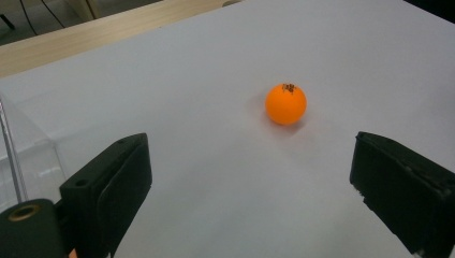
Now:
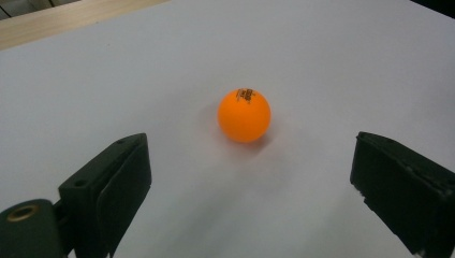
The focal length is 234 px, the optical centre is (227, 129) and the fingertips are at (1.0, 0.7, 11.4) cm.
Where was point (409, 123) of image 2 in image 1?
[415, 119]
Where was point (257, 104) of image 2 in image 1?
[297, 95]
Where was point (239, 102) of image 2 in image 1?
[285, 93]
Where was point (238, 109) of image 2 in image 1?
[283, 98]
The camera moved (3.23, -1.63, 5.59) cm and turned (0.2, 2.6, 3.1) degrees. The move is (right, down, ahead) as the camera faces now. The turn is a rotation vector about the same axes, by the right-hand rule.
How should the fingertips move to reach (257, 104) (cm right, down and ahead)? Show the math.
Same point in image 1: (297, 95)
Lens distortion: small
Corrected for the turn = (297, 95) rotated by (-0.2, -2.6, -3.1) degrees = (284, 93)
Parallax in x = 284 - 257 = 27 px
Pixels from centre = 284 - 227 = 57 px
Depth = (focal length · move right - pixels from centre · move ahead) / parallax = (234 · 3.23 - 57 · 5.59) / 27 = (755.82 - 318.63) / 27 = 437.19 / 27 = 16.2 cm
Right of the camera = (x - centre x) · depth / focal length = (257 - 227) · 16.2 / 234 = 2.1 cm
Down from the camera = (y - centre y) · depth / focal length = (104 - 129) · 16.2 / 234 = -1.7 cm
Offset = (right, down, depth) - fingertips = (2.1, -1.7, 16.2) - (1.0, 0.7, 11.4) = (1.1, -2.4, 4.8) cm
Between the fingers? no
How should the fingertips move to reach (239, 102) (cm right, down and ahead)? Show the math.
Same point in image 1: (285, 93)
Lens distortion: small
Corrected for the turn = (285, 93) rotated by (-0.2, -2.6, -3.1) degrees = (272, 91)
Parallax in x = 272 - 239 = 33 px
Pixels from centre = 272 - 227 = 45 px
Depth = (focal length · move right - pixels from centre · move ahead) / parallax = (234 · 3.23 - 45 · 5.59) / 33 = (755.82 - 251.55) / 33 = 504.27 / 33 = 15.3 cm
Right of the camera = (x - centre x) · depth / focal length = (239 - 227) · 15.3 / 234 = 0.8 cm
Down from the camera = (y - centre y) · depth / focal length = (102 - 129) · 15.3 / 234 = -1.8 cm
Offset = (right, down, depth) - fingertips = (0.8, -1.8, 15.3) - (1.0, 0.7, 11.4) = (-0.2, -2.5, 3.9) cm
Between the fingers? no
